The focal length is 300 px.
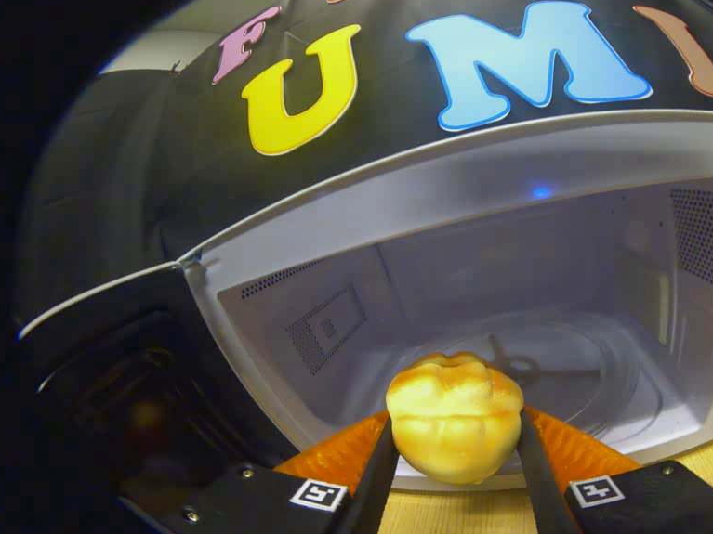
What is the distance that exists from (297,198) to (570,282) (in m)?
0.328

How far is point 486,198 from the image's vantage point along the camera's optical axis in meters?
0.090

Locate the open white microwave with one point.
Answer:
[508,207]

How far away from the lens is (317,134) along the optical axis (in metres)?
0.498

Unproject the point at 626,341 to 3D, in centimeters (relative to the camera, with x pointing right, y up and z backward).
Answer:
(22.6, -7.2, -17.8)

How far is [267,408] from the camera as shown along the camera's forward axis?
0.171m

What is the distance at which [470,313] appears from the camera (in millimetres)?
362

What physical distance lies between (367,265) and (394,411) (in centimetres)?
25.1

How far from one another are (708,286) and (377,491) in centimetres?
18.9

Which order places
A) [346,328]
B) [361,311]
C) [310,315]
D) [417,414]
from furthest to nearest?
1. [361,311]
2. [346,328]
3. [310,315]
4. [417,414]

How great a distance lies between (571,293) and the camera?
295mm

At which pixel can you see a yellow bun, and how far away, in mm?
(453, 427), 98 mm

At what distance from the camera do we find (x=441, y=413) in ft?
0.347

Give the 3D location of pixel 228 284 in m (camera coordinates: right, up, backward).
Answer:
(-0.071, -0.009, -0.155)

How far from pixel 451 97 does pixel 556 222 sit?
271 millimetres

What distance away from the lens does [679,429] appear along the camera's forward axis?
0.074 meters

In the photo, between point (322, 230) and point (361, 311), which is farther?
point (361, 311)

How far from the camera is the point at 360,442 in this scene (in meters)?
0.104

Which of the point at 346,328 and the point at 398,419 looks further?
the point at 346,328
